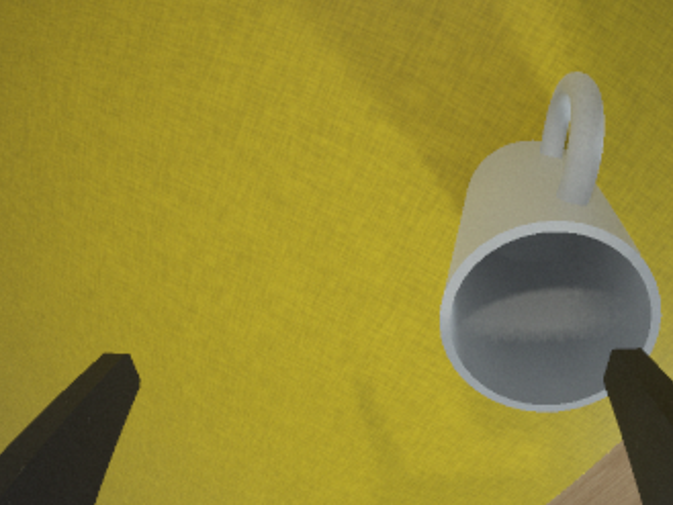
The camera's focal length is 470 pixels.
(1) Does the mug lie closer than 90 mm to the tips of the claw?
[1] No
[2] Yes
Solution: 1
(2) how much do we shift the wrist sideways to center the fingers on the spot at pixel <197, 326>
[1] left by 135 mm
[2] right by 135 mm
Solution: 1
(3) Work out how far the gripper fingertips are from the spot at pixel <354, 444>.
[1] 260 mm
[2] 147 mm
[3] 459 mm
[4] 83 mm
Solution: 1
(4) The spot at pixel <197, 326> — depth?
[1] 306 mm
[2] 189 mm
Solution: 1
